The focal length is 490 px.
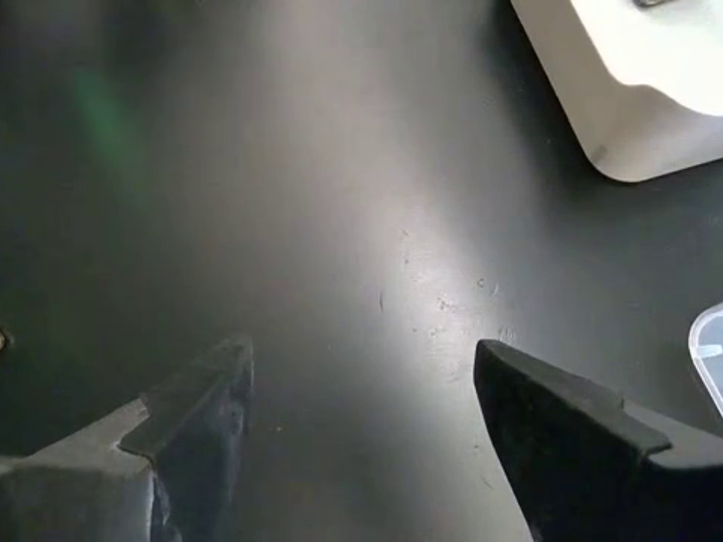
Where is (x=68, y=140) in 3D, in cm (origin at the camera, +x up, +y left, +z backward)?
(8.8, 19.7, -31.3)

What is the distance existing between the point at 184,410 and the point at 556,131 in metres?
0.30

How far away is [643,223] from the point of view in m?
0.29

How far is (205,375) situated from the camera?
82mm

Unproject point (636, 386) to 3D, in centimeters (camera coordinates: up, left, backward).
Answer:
(-6.0, -14.3, -26.5)

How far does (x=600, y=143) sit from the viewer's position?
28.3 centimetres

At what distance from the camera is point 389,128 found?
31.1cm

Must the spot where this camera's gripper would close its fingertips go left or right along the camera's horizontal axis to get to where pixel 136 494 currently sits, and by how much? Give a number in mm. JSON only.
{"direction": "left", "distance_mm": 28}

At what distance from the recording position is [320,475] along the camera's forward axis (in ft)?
0.83

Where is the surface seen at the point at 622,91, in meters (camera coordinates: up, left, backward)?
(0.089, -0.129, -0.253)

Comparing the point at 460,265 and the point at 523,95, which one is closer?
the point at 460,265

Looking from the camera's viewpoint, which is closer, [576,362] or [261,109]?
[576,362]

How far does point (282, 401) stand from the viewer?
26.3 centimetres

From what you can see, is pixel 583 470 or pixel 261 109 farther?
pixel 261 109

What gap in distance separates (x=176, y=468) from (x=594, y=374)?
0.25 metres

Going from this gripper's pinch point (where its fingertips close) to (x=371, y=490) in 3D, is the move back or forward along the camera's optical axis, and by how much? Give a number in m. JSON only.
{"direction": "forward", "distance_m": 0.141}

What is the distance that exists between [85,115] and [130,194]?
7.3 cm

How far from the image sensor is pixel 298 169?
11.96 inches

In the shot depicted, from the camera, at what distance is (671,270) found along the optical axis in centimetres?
28.3

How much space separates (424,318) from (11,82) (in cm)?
33.0

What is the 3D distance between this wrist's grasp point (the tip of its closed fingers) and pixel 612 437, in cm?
5.3

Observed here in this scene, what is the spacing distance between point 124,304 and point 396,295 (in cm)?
16.1

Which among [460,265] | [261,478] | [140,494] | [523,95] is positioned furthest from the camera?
[523,95]

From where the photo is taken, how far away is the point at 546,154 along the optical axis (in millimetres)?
305

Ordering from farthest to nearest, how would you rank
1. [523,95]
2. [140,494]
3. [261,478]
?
[523,95]
[261,478]
[140,494]

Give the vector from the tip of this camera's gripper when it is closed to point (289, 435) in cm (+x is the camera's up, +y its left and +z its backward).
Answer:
(-6.9, 4.0, -14.9)
